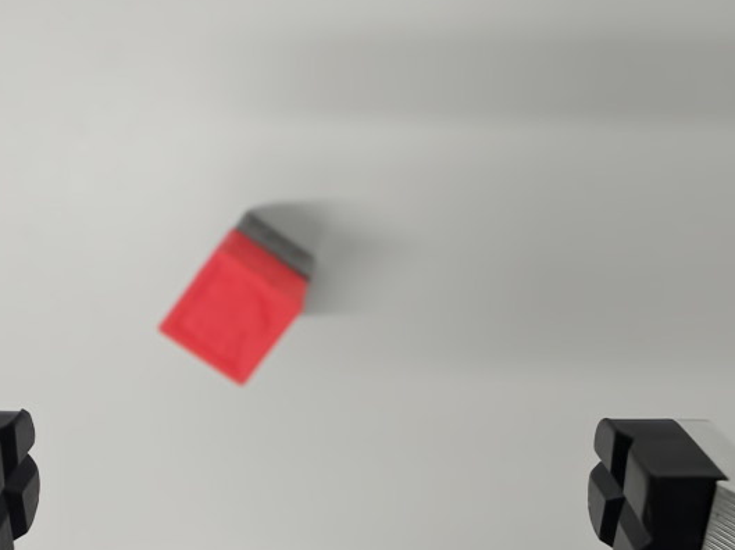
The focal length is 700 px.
Q1. Quick check: width of the red cube located at (234, 309)? [centimetres] Just the number.
A1. 5.2

Q2. Camera-to-pale tabletop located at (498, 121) range? [centimetres] Just the number.
A2. 44.2

Q3. Distance of the grey cube located at (285, 243) from the lens? [centimetres] Just the number.
A3. 44.8

Q4. How far into the scene is the red cube located at (234, 309), counting from the camera? [centimetres] Just the number.
A4. 36.0

